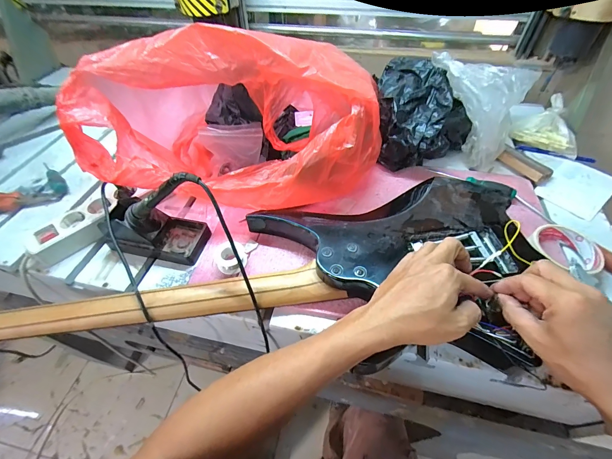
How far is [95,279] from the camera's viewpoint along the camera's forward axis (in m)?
0.43

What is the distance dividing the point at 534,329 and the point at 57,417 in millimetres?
1319

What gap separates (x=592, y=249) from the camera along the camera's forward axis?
1.388 ft

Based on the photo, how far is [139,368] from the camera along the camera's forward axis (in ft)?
3.52

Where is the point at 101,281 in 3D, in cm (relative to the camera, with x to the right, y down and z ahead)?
(-30.5, 7.8, 43.5)

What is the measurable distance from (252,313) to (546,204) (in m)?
0.53

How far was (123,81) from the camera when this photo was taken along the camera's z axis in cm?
40.2

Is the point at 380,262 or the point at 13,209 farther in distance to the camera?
the point at 13,209

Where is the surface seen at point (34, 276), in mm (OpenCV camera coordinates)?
(-417, 71, 448)

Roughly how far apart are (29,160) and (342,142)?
638 mm

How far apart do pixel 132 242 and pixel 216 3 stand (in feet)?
1.69

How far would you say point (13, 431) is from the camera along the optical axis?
36.39 inches

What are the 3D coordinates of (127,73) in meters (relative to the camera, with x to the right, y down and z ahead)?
(-0.246, -0.216, 0.404)

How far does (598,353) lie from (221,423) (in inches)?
12.87

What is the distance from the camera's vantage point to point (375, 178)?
1.830 feet

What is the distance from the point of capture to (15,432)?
0.92 metres

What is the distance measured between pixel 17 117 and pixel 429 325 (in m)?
0.94

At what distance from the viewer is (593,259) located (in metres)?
0.42

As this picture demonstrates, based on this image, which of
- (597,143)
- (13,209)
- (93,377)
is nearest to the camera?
(13,209)

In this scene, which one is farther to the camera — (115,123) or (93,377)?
(93,377)

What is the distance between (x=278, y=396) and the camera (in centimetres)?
26.5

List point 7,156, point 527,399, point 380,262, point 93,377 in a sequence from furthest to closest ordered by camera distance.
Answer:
point 93,377 > point 7,156 > point 527,399 > point 380,262
